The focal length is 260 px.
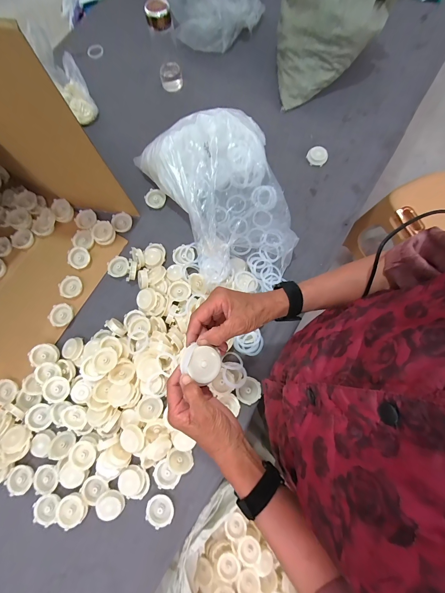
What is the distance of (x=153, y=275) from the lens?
0.665 m

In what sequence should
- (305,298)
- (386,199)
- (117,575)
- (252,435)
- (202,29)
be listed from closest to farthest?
(305,298), (117,575), (202,29), (386,199), (252,435)

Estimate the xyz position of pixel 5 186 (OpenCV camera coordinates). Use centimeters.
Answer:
(-64.2, -32.7, 77.4)

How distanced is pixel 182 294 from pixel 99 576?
623 mm

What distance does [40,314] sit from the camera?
692 mm

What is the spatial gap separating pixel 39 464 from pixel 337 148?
114.2cm

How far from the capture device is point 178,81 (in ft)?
2.810

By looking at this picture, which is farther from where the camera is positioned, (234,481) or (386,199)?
(386,199)

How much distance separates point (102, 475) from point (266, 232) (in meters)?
0.707

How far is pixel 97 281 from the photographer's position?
27.54 inches

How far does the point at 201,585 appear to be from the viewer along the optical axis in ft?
2.218

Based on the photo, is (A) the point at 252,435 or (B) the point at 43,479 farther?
(A) the point at 252,435

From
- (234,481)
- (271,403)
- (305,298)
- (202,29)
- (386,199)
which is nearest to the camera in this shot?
(234,481)

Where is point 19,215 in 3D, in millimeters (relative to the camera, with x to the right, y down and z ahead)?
(-572, -228, 736)

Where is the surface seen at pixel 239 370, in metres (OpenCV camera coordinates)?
(0.041, 0.178, 0.629)

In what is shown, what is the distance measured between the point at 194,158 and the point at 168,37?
44.6cm

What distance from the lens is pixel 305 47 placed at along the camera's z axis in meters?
0.771

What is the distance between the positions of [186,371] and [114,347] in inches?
13.52

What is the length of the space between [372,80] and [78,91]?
0.987m

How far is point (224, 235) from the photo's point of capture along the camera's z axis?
0.724 m

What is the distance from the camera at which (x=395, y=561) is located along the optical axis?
15.9 centimetres

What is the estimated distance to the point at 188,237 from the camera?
2.334 feet

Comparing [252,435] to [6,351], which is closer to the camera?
[6,351]
